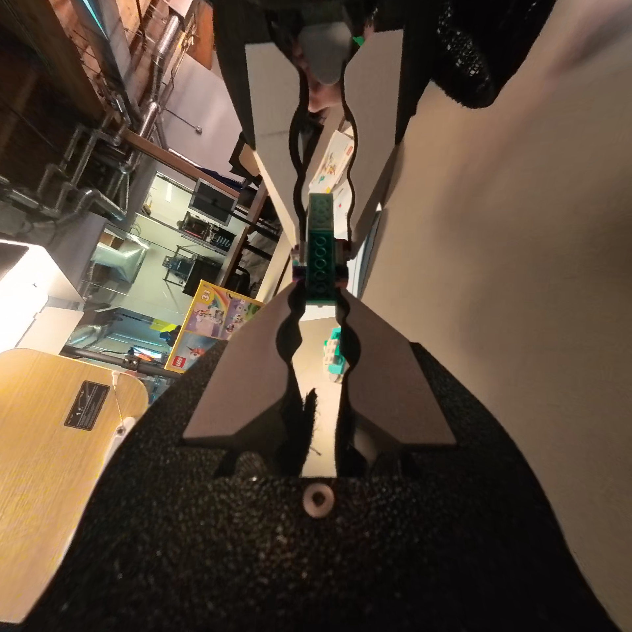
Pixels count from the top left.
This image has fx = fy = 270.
Prompt: Distance of the Lego assembly at 321,260 from the lens?
Response: Looks like 5.8 in.

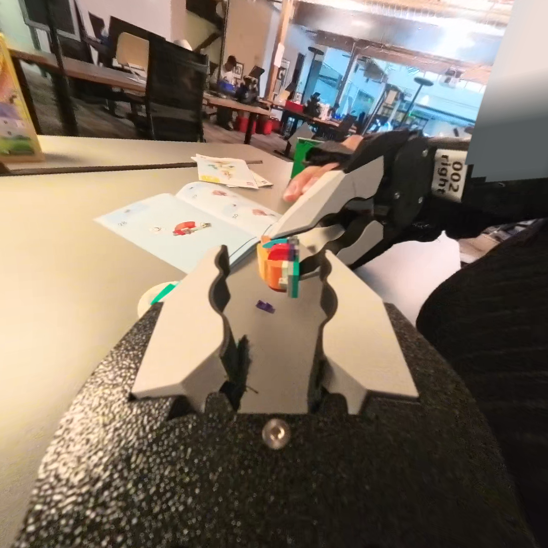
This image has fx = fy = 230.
Prompt: Distance of the lego assembly at 279,268 from the lens?
Response: Looks like 5.4 in.

